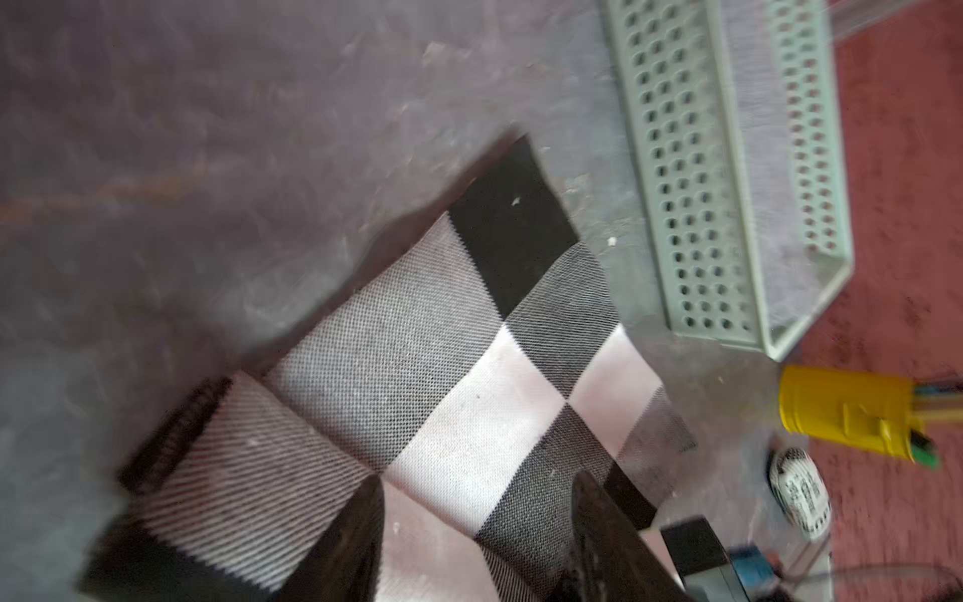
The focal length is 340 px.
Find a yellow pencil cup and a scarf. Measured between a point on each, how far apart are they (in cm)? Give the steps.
Yellow pencil cup: pixel (843, 412), depth ≈ 42.1 cm
Scarf: pixel (442, 390), depth ≈ 20.1 cm
Difference across the image ≈ 48.6 cm
Depth difference = 42.1 - 20.1 = 22.0 cm
Distance = sqrt(difference across the image^2 + depth difference^2) = sqrt(48.6^2 + 22.0^2) = 53.3 cm
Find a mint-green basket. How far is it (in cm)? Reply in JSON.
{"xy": [678, 181], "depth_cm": 28.7}
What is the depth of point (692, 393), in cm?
35.8
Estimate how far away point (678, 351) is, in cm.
34.5
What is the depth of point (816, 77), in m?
0.377
